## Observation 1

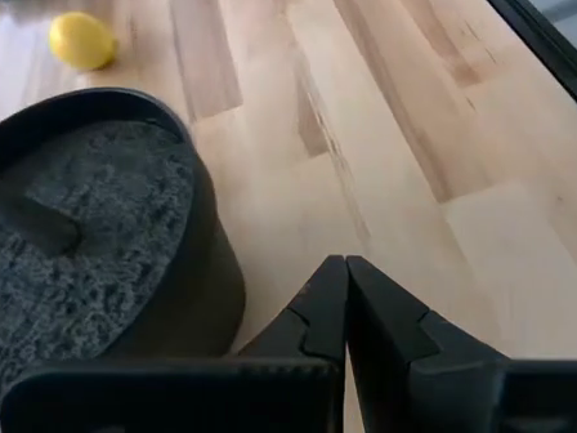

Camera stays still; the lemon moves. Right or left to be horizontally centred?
Right
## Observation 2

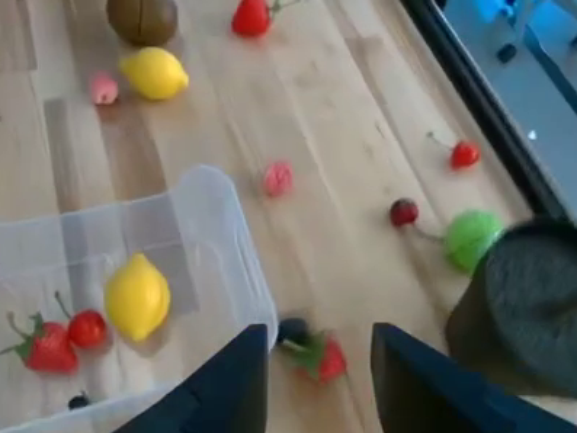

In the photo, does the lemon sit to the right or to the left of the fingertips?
Left
